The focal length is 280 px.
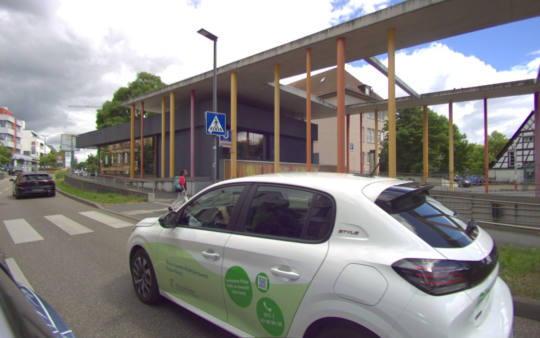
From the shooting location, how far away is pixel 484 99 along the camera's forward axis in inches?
694

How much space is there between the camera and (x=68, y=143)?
1257 inches

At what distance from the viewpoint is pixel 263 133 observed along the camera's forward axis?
65.8 ft

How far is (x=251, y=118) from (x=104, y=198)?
9604 millimetres

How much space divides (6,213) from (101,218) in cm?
471

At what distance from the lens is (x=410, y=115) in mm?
29881

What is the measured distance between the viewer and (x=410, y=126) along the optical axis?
2862cm

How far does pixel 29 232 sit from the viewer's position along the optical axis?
723 centimetres

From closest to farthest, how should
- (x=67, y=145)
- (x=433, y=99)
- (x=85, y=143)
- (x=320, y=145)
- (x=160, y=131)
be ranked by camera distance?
1. (x=433, y=99)
2. (x=160, y=131)
3. (x=85, y=143)
4. (x=67, y=145)
5. (x=320, y=145)

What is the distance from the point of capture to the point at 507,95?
16.9 m

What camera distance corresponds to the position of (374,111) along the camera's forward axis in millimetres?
22020

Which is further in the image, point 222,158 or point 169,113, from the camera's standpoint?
point 169,113

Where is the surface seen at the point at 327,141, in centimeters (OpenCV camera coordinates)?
(879, -365, 3990)

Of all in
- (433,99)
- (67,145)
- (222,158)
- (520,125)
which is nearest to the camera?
(222,158)

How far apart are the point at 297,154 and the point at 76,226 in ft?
57.1

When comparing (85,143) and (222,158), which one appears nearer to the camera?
(222,158)

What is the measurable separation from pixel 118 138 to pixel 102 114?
1038 inches

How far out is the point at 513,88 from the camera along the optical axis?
609 inches

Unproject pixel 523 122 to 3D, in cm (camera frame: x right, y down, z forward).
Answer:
(4163, -711, 4532)

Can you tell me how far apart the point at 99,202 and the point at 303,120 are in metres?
18.3

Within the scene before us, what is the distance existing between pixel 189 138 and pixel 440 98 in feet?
53.6

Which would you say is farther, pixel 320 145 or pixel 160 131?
pixel 320 145

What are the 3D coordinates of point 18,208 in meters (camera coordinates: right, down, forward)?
(-10.73, 1.71, 12.19)
